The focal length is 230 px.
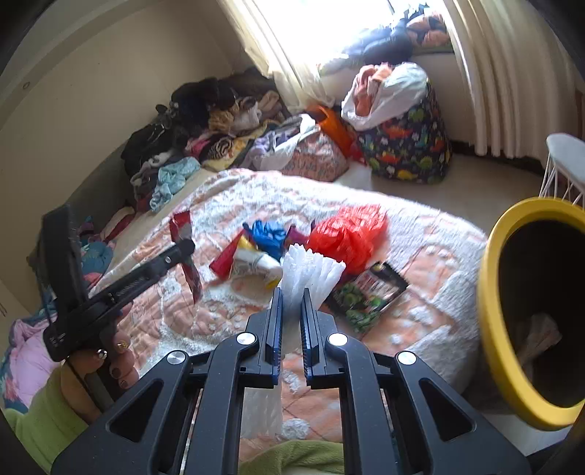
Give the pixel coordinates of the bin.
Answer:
[501,329]

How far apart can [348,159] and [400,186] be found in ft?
1.74

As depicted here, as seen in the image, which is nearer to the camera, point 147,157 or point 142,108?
point 147,157

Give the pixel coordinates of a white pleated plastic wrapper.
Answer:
[311,274]

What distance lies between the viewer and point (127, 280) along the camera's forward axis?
12.7 centimetres

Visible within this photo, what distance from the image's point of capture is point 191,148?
4.786 ft

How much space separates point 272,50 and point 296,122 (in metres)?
0.67

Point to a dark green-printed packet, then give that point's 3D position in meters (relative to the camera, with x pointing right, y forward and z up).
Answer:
[369, 296], at (0.077, 0.205, -0.055)

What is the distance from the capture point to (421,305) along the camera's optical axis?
0.617ft

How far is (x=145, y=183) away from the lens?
1299 mm

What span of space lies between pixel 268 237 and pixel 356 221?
0.397ft

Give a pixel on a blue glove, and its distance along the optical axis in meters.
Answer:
(267, 234), 0.321 meters

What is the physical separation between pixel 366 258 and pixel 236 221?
313mm

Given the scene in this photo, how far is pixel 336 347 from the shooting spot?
0.07m

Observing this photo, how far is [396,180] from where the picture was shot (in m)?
1.13

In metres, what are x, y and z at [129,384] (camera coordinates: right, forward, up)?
(-0.144, 0.128, -0.129)

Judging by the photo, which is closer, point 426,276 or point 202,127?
point 426,276

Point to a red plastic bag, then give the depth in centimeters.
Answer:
(347, 230), 20.8 centimeters

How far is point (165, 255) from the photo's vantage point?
186 mm

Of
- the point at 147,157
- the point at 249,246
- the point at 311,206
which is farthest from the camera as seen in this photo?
the point at 147,157

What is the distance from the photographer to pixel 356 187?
126.9 centimetres

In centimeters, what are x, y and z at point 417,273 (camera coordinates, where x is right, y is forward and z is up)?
(13.6, 21.3, -3.6)
